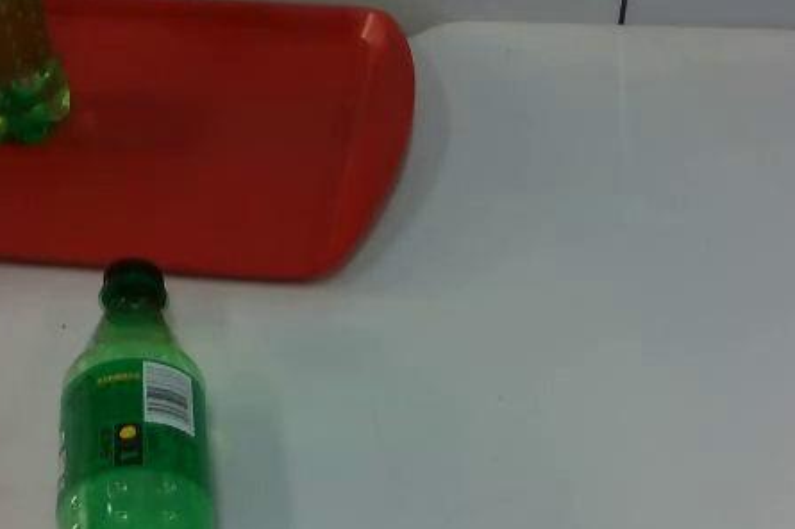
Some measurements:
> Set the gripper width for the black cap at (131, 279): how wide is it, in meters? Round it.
Approx. 0.03 meters.
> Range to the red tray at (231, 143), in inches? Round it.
Approx. 26 inches.
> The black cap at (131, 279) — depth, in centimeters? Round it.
Approx. 52 centimeters.
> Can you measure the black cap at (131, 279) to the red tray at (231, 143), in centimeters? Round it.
Approx. 17 centimeters.
